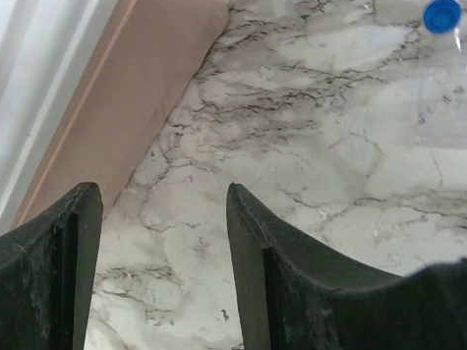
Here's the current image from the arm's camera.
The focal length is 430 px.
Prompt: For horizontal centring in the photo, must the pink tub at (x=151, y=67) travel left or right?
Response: right

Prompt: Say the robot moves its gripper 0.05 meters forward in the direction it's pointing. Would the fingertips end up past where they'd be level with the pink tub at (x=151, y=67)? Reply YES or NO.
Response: NO

